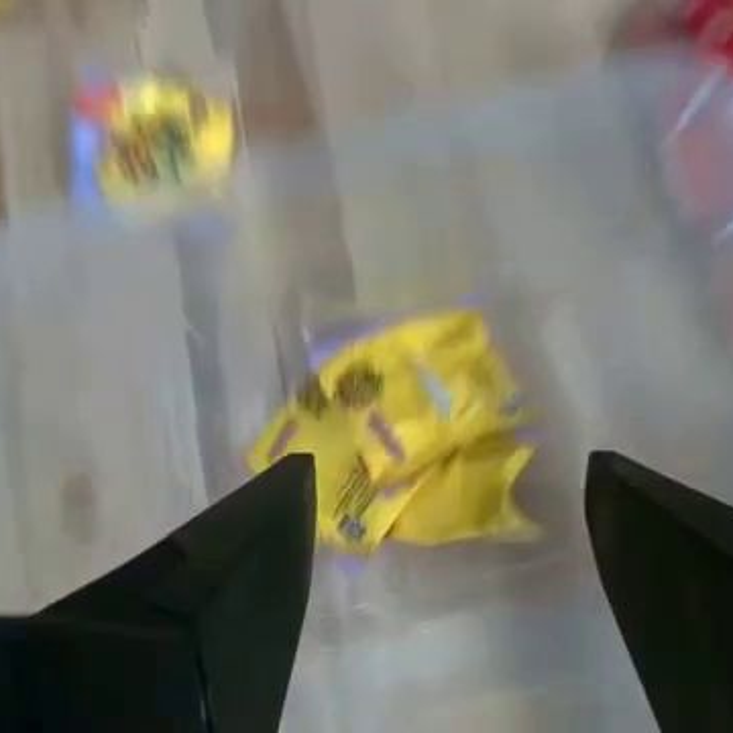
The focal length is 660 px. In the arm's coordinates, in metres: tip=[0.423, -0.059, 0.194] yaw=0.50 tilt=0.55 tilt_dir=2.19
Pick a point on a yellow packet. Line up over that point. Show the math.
Yellow packet: pixel (459, 510)
Where the gripper would land: (451, 484)
Error right in the image ≈ 0.003 m
Error up in the image ≈ -0.012 m
Image right, in the arm's axes = (cos(yaw), sin(yaw)) = (cos(0.50), sin(0.50)) = (0.878, 0.479)
Image up, in the arm's axes = (-sin(yaw), cos(yaw)) = (-0.479, 0.878)
Move = error right × image right + error up × image up = 0.003 × (0.878, 0.479) + (-0.012) × (-0.479, 0.878) = (0.008, -0.009) m
Target = tip + move = (0.423, -0.059) + (0.008, -0.009) = (0.431, -0.068) m
Distance to move = √(0.008² + (-0.009)²) = 0.012 m
Lined up before moving (within 0.02 m)? 0.012 < 0.02, so yes
